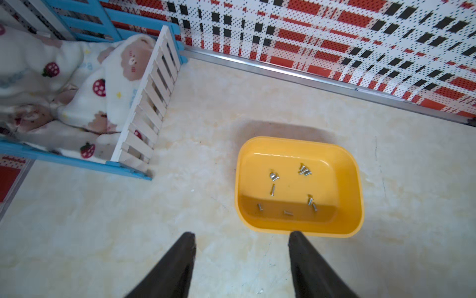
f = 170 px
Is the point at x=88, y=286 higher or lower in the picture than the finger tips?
Lower
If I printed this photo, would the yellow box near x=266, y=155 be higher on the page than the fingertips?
Yes
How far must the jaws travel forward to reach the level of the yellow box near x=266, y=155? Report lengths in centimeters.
27.4 centimeters
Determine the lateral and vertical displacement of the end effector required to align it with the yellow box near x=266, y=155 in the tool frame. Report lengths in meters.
Right 0.062 meters, down 0.103 meters
